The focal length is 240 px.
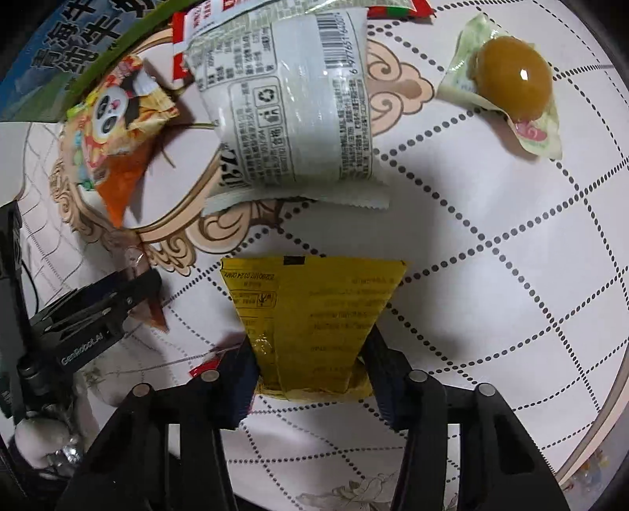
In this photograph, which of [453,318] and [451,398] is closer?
[451,398]

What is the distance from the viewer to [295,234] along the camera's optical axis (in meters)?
0.12

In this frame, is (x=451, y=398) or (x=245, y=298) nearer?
(x=451, y=398)

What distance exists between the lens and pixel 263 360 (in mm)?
88

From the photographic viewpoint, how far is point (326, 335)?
86 millimetres

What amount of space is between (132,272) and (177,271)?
0.06m

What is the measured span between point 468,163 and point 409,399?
0.317 ft

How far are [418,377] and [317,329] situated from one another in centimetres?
3.9

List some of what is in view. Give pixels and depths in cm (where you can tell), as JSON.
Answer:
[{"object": "small red wrapper", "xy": [205, 368]}, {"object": "yellow snack packet", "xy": [311, 318]}, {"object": "round table", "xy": [511, 275], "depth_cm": 9.1}, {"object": "jelly cup", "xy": [511, 87]}, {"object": "white wrapped snack", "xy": [291, 118]}, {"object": "panda-print orange bag", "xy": [114, 134]}]

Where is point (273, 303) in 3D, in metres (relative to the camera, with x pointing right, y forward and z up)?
(-0.014, 0.088, -0.014)

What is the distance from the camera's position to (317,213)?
0.11 m

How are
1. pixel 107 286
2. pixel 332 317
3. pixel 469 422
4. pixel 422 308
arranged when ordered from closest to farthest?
1. pixel 469 422
2. pixel 332 317
3. pixel 422 308
4. pixel 107 286

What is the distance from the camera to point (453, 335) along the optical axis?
0.11m

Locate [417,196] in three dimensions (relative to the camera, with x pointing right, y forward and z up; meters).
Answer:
(0.046, 0.096, 0.031)

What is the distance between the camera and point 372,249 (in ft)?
0.36

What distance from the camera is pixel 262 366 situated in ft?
0.29

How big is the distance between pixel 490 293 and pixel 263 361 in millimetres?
111

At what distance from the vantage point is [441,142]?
0.08 metres
